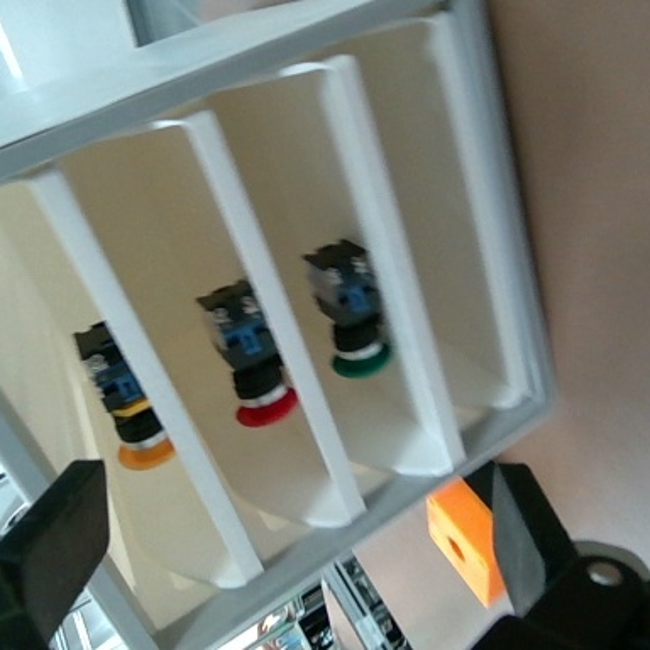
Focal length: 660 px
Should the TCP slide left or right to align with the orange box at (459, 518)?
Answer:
right
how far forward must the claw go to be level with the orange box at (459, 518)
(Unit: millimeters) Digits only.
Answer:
335
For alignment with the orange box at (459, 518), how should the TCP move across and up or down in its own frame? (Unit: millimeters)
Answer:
right: 102, down: 178
